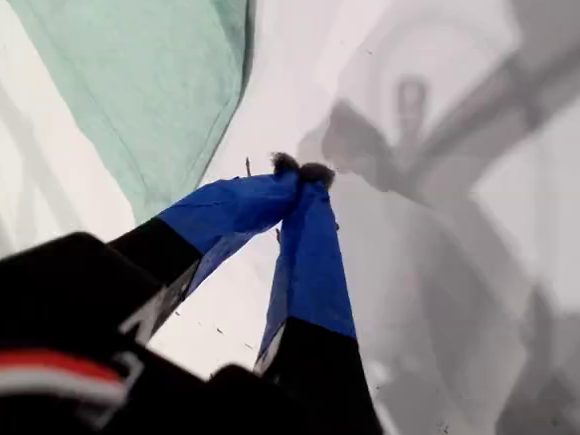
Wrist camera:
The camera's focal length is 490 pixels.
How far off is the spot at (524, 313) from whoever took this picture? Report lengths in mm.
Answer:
152 millimeters or so.
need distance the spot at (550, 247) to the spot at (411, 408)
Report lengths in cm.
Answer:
roughly 8.3 centimeters
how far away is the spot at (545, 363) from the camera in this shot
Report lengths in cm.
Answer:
I'd estimate 15.0 centimeters.
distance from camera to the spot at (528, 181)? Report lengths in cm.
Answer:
Estimated at 14.4 centimeters.
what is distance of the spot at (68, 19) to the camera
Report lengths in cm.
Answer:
The depth is 30.1 centimeters.
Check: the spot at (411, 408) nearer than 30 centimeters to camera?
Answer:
yes
